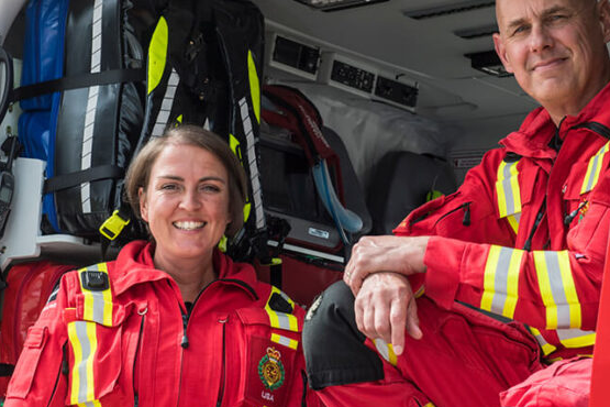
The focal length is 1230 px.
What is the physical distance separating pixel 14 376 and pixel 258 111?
1246 mm

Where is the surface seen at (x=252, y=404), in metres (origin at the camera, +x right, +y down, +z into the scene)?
(-0.13, 0.51, 3.12)

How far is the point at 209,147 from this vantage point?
343cm

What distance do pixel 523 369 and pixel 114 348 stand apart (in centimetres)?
104

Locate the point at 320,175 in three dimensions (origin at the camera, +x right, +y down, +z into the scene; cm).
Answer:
(6, -10, 444)

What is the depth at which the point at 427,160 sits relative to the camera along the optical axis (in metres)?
4.88

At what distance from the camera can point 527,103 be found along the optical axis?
4659 millimetres

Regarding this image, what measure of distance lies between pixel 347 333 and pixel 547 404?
1.65ft

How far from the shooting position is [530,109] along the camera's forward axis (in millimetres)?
4683

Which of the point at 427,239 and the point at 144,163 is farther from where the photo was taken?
the point at 144,163

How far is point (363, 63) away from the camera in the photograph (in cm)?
456

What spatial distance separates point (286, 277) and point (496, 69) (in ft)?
3.42

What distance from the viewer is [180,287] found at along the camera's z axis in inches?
131

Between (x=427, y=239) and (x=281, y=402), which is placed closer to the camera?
(x=427, y=239)

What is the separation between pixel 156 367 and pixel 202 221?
440mm

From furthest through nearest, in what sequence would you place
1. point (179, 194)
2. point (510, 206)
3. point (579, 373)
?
point (179, 194) → point (510, 206) → point (579, 373)

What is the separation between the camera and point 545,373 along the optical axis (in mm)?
2332

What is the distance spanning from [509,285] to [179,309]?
3.93 feet

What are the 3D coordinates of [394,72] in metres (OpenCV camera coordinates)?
(0.34, -0.49, 4.63)

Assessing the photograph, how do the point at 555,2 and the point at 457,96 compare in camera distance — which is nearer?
the point at 555,2

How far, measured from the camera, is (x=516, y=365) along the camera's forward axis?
268 centimetres

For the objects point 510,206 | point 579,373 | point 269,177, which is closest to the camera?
point 579,373

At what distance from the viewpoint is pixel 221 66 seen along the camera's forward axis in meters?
3.91
